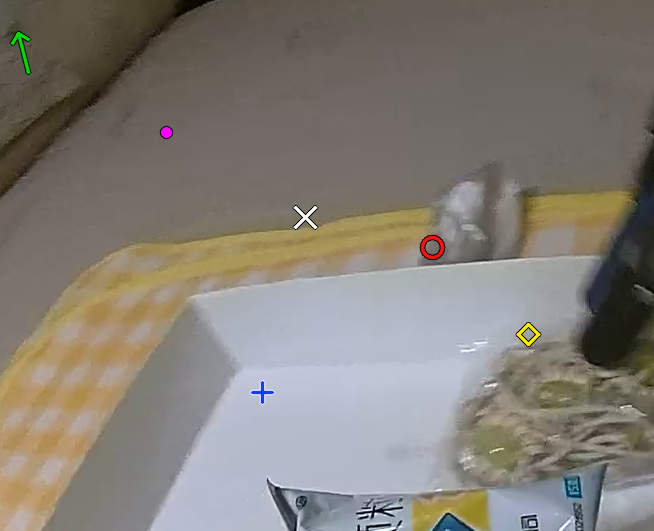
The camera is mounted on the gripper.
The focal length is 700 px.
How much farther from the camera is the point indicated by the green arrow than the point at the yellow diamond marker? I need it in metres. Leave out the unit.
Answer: 1.020
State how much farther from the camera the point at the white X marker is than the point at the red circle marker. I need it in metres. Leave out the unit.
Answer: 0.126
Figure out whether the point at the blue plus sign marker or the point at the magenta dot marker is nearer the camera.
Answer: point at the blue plus sign marker
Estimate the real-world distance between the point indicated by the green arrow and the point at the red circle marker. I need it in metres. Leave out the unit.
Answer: 1.264
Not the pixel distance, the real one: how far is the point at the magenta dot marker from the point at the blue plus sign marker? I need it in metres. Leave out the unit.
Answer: 0.526
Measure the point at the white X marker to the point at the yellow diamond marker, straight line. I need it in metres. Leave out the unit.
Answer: 0.243
